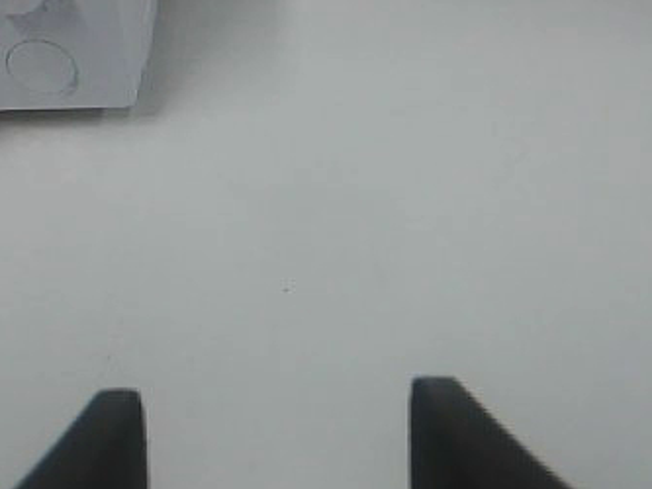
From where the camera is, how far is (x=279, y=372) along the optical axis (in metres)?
0.431

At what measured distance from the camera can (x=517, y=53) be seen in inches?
22.77

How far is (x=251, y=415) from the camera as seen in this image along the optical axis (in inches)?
16.40

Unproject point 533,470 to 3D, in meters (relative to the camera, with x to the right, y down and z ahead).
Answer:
(0.019, 0.021, 0.093)

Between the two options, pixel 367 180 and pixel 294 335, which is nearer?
pixel 294 335

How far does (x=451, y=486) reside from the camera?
0.100 metres

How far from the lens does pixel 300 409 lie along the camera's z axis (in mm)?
419

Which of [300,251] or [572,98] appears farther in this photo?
[572,98]

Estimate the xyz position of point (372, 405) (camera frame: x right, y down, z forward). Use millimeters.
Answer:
(20, 68, 421)

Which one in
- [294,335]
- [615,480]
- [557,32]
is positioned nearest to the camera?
[615,480]

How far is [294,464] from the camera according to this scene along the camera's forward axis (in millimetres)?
402

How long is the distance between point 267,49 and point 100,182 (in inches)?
5.48

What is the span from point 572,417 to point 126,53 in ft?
0.904

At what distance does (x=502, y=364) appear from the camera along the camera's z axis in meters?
0.436

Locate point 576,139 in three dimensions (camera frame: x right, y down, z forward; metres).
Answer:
(0.133, -0.056, 0.530)

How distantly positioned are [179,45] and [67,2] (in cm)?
12.0

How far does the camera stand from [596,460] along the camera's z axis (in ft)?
1.337

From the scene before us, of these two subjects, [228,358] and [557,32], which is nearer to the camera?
[228,358]

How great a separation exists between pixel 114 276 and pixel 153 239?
2.9cm

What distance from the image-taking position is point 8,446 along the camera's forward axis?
406 mm

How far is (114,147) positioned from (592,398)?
27.2 centimetres

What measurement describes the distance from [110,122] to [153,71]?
4.8 centimetres

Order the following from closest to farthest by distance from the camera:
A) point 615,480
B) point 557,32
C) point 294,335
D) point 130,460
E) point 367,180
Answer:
point 130,460
point 615,480
point 294,335
point 367,180
point 557,32
